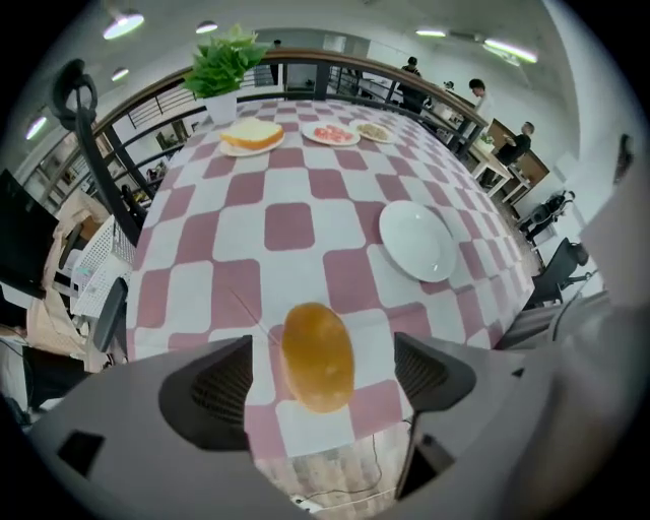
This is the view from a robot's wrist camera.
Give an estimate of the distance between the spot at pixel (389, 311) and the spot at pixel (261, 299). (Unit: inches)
Around 6.2 in, point to point.

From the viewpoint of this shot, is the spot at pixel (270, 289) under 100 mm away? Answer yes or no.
No

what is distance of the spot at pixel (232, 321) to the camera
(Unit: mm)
Around 153 mm.

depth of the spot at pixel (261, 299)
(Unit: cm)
Somewhere near 16.8 cm.

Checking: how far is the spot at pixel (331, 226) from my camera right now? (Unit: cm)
Close to 22.0 cm.

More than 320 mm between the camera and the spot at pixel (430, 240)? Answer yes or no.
No

